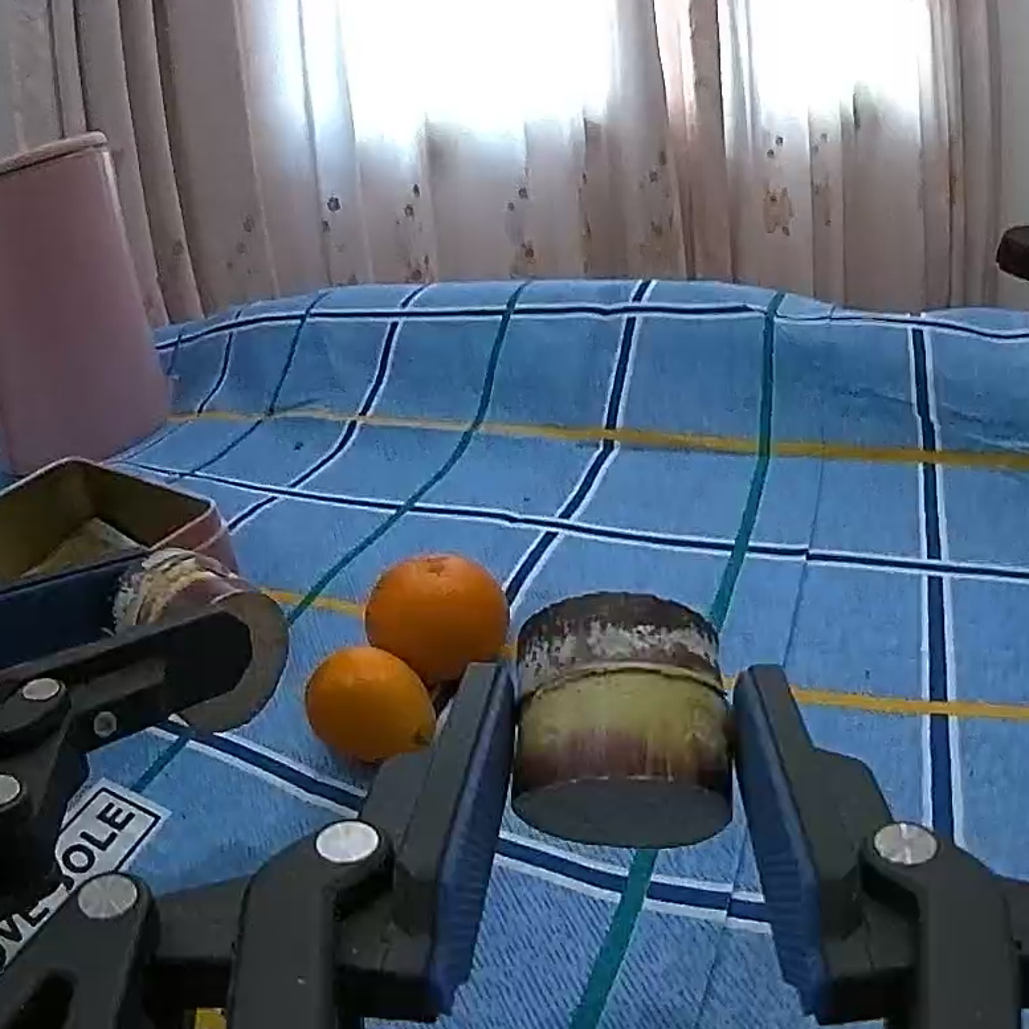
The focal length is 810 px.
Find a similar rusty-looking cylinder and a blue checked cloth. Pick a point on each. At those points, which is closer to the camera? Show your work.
Similar rusty-looking cylinder: at (621, 711), depth ≈ 10.7 cm
Blue checked cloth: at (1005, 600), depth ≈ 26.5 cm
Compare the depths: 10.7 < 26.5
Closer to the camera: similar rusty-looking cylinder
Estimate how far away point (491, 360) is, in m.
0.450
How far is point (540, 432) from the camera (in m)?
0.416
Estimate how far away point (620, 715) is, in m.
0.106
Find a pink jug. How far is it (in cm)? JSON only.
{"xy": [37, 306], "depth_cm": 41.6}
